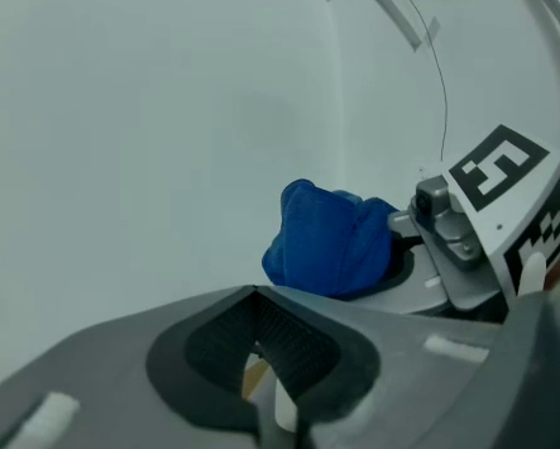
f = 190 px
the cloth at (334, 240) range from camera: 0.132m
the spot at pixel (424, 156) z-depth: 0.693m
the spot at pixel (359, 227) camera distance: 0.139m
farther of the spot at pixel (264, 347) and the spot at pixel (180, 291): the spot at pixel (180, 291)
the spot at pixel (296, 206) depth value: 0.140m
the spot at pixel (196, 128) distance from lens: 0.297m
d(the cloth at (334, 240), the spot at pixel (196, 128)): 0.312m
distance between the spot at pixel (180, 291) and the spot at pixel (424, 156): 0.969m
